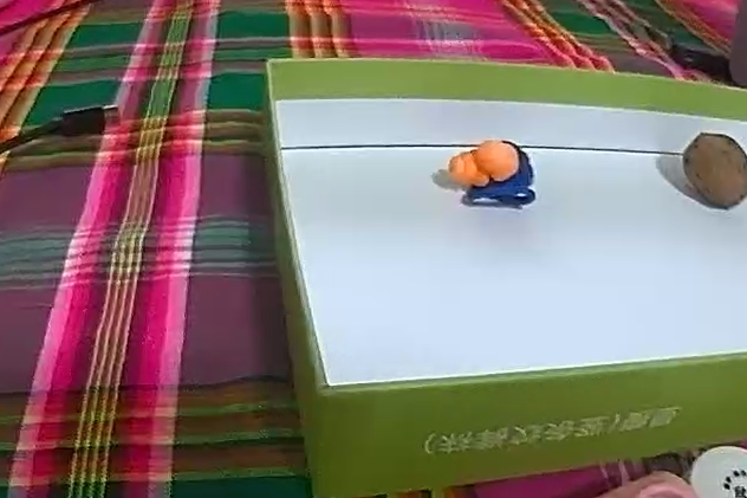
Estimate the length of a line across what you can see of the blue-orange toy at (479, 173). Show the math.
Physical size ≈ 2.8 cm
Edges: (448, 173), (532, 173)
Size in pixels = 532 - 448 = 84 px
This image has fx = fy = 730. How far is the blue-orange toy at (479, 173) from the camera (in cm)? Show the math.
Depth = focal length × physical size / size in pixels = 730 × 2.8 / 84 = 24.3 cm
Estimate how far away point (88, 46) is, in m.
0.294
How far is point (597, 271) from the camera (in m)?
0.224
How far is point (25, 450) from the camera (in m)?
0.147
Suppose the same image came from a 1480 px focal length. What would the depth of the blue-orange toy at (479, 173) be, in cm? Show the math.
Depth = focal length × physical size / size in pixels = 1480 × 2.8 / 84 = 49.3 cm
